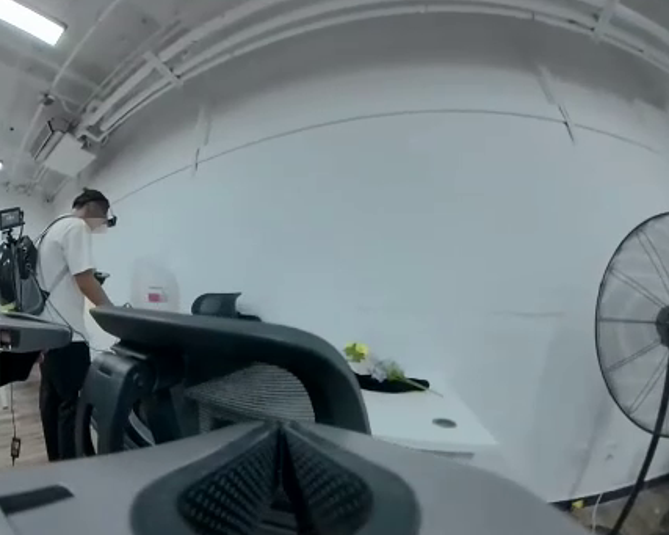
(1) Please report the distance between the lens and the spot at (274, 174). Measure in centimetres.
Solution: 142
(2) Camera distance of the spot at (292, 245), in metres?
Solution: 1.29
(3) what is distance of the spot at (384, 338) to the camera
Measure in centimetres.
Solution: 109
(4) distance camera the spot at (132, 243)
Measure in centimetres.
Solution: 167
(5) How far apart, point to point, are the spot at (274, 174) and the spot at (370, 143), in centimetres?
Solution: 60
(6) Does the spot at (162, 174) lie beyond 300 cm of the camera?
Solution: No.
